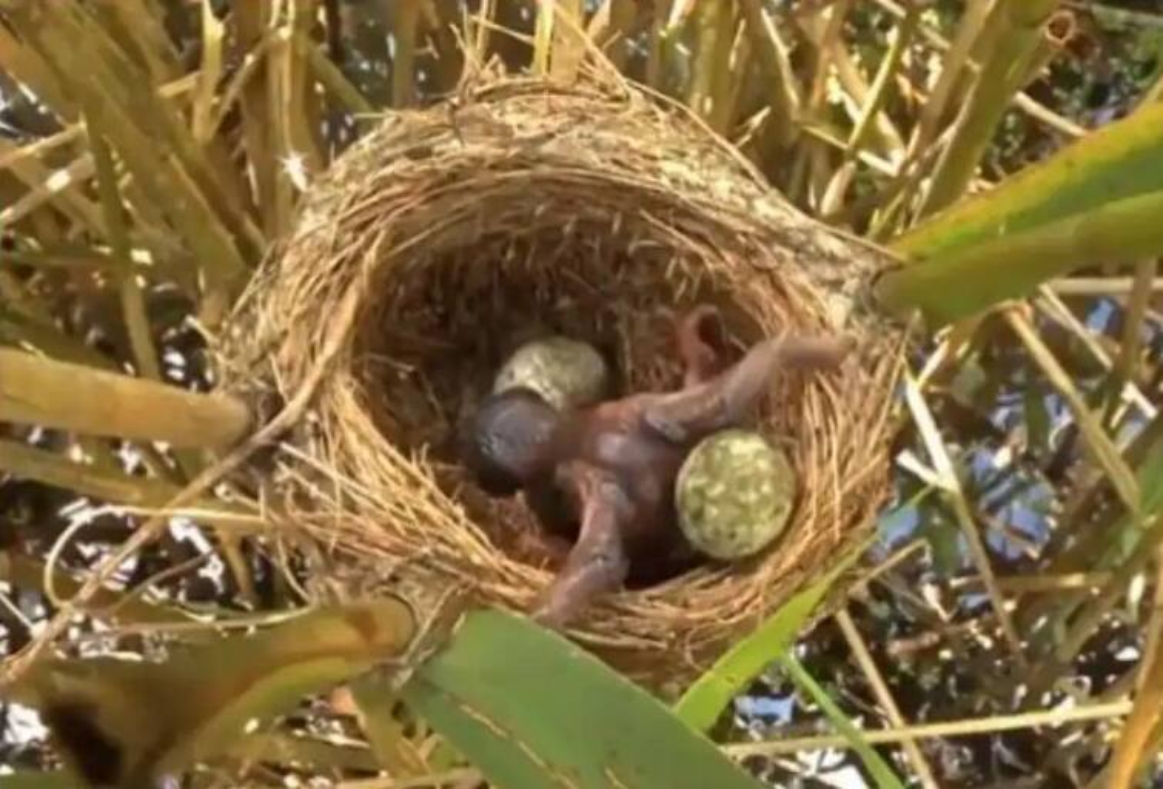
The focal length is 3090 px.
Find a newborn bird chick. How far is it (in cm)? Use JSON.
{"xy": [623, 456], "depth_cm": 42.8}
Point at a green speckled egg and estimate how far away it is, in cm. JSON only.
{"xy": [733, 493], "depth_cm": 40.5}
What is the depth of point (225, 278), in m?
0.41
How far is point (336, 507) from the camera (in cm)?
38.6
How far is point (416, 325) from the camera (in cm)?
45.5
